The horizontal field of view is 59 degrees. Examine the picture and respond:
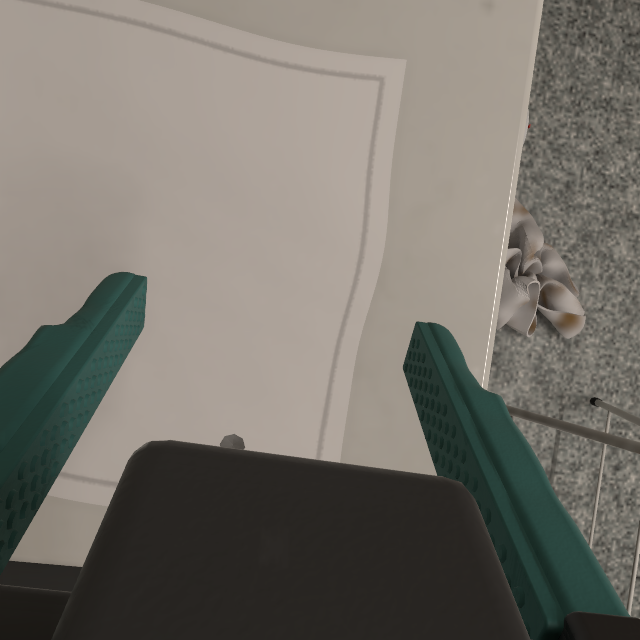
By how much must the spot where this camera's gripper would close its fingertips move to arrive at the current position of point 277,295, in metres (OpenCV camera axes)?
(-0.011, -0.014, 0.135)

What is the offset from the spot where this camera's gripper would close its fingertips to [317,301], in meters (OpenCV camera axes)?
(0.010, -0.011, 0.138)

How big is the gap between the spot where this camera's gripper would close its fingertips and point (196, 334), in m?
0.14

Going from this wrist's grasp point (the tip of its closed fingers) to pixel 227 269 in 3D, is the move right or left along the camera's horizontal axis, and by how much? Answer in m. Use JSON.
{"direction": "left", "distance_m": 0.038}

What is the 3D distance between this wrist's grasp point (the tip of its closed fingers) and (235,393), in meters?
0.14

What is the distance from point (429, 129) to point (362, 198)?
5.4cm

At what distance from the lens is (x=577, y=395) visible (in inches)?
48.38

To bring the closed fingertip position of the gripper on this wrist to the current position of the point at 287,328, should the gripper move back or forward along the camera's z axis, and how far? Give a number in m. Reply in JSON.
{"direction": "forward", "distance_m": 0.136}

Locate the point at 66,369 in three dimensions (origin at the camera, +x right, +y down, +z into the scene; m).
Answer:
(-0.050, 0.010, 0.111)

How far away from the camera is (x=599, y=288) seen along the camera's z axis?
122.9 cm

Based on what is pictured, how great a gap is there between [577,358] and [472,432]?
4.036ft

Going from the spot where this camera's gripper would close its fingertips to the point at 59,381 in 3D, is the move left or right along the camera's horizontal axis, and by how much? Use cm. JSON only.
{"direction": "left", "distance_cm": 3.8}

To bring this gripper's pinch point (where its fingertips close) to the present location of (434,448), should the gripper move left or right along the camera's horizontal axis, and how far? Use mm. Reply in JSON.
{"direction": "right", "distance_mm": 39}

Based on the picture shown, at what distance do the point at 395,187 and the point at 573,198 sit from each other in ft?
3.47

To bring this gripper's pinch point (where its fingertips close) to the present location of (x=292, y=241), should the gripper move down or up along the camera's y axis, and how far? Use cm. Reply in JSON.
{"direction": "up", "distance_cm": 4.4}

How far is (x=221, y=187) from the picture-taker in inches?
11.78

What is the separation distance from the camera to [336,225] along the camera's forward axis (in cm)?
30.6

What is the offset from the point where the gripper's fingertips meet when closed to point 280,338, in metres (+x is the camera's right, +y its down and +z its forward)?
(-0.010, 0.009, 0.136)

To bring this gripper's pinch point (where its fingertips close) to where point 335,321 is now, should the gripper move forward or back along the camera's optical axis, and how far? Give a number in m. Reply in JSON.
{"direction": "forward", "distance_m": 0.139}

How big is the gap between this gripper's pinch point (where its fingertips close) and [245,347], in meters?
0.14
